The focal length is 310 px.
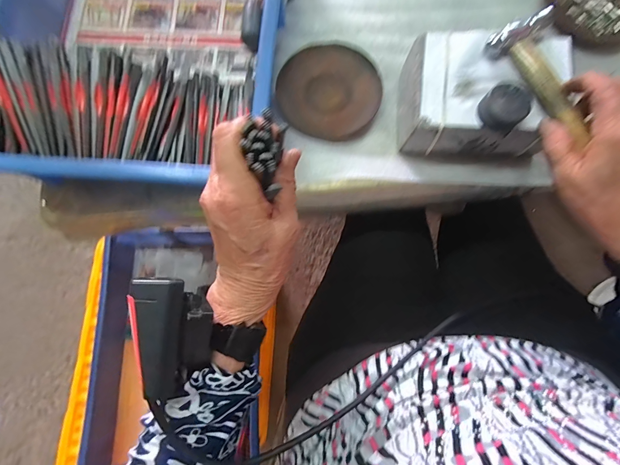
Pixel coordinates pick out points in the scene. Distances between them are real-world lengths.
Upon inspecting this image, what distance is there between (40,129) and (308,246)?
2.164ft

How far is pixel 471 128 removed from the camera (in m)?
0.290

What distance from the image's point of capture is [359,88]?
35.3 centimetres

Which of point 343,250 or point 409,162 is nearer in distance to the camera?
point 409,162

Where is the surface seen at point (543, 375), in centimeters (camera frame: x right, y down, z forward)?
(18.2, 11.2, 24.2)

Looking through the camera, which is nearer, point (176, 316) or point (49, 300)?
point (176, 316)

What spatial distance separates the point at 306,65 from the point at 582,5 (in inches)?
12.97

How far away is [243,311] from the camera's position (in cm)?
21.1

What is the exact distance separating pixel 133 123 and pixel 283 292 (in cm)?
63.3

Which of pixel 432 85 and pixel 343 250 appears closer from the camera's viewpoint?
pixel 432 85

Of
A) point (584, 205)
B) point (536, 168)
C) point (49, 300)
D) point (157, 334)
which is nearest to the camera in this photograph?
point (157, 334)

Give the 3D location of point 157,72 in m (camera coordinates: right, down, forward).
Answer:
(-0.150, -0.157, 0.306)

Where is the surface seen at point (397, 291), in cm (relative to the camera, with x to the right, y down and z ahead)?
(12.4, 8.4, 44.0)

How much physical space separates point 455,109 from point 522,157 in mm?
109

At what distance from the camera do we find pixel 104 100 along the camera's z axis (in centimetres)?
28.5

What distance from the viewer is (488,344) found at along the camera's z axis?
0.284 m

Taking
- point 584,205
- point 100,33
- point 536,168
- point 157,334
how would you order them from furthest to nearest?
1. point 100,33
2. point 536,168
3. point 584,205
4. point 157,334

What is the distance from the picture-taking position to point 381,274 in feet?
1.461

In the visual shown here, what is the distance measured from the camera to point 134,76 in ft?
0.975

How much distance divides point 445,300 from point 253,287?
0.310 meters

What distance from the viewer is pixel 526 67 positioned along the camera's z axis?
28.4 cm

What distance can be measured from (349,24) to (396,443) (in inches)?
16.44

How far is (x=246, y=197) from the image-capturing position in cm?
18.6
